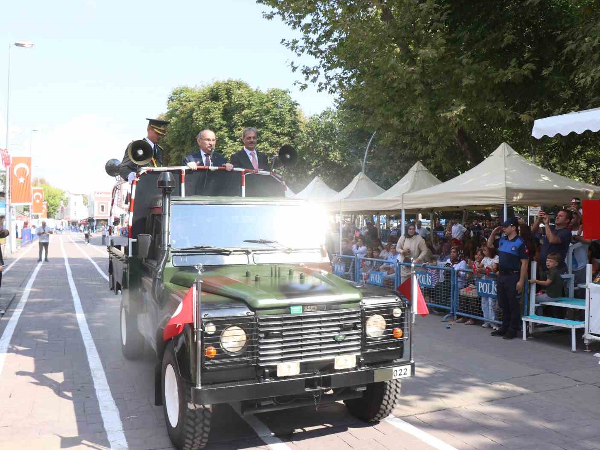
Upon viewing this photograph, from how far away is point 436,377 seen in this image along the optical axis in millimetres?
6545

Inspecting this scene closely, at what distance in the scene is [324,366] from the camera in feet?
14.1

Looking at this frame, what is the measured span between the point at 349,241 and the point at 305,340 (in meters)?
14.7

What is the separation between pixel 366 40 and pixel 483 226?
477 inches

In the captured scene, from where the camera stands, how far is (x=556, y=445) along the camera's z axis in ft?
14.8

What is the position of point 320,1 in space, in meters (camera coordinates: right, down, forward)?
(0.60, -6.67, 16.21)

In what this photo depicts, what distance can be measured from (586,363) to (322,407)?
387 cm

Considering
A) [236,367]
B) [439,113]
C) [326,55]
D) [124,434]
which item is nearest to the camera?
[236,367]

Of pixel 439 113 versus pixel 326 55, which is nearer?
pixel 439 113

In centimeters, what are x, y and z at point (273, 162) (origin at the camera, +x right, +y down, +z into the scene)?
(-40, -92, 792)

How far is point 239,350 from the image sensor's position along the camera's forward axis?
13.3 ft

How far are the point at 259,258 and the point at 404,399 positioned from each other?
214 cm

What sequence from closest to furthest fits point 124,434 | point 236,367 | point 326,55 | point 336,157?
point 236,367 → point 124,434 → point 326,55 → point 336,157

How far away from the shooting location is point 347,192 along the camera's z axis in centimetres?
1769

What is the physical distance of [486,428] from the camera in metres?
4.90

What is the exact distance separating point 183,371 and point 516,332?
641 centimetres

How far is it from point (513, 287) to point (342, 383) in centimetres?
525

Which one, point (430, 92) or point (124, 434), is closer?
point (124, 434)

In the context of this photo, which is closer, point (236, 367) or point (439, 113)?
point (236, 367)

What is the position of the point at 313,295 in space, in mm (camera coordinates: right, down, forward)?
(108, 552, 4268)

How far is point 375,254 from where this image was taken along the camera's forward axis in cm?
1432

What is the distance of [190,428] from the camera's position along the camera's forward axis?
4108 millimetres

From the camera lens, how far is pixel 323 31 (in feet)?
55.8
